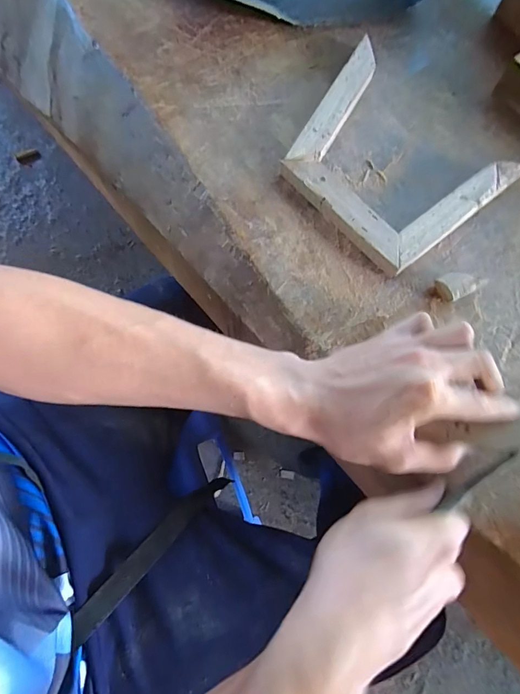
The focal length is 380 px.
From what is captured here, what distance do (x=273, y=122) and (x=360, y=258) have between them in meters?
0.161

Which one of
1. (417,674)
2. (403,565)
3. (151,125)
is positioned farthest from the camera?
(417,674)

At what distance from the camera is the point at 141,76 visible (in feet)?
1.228

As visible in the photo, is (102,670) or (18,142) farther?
(18,142)

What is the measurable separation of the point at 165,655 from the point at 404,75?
0.616 metres

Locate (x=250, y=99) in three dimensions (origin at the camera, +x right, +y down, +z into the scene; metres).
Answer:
(-0.010, -0.242, 0.372)

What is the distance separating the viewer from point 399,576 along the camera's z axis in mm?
218

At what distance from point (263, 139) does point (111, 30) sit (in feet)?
0.630

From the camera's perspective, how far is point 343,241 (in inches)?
13.29

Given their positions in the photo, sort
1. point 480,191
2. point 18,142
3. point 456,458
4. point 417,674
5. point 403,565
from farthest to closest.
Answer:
point 18,142 → point 417,674 → point 480,191 → point 456,458 → point 403,565

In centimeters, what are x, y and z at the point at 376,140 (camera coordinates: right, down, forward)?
(11.0, -19.6, 36.1)

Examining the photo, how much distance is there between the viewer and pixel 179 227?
15.00 inches

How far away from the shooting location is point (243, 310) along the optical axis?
1.157 feet

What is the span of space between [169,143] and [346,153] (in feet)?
0.554

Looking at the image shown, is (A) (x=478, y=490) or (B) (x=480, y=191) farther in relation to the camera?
(B) (x=480, y=191)

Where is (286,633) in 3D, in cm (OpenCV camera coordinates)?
(1.5, 16.0, 21.2)

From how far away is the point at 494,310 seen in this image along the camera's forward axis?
1.071 feet

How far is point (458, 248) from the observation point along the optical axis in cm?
34.0

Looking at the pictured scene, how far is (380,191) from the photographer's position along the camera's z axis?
1.157 feet

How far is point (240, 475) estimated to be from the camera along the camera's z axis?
3.111 feet

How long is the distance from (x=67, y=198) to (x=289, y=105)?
1.008 metres

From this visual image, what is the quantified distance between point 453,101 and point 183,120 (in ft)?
0.874

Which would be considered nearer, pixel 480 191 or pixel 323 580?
pixel 323 580
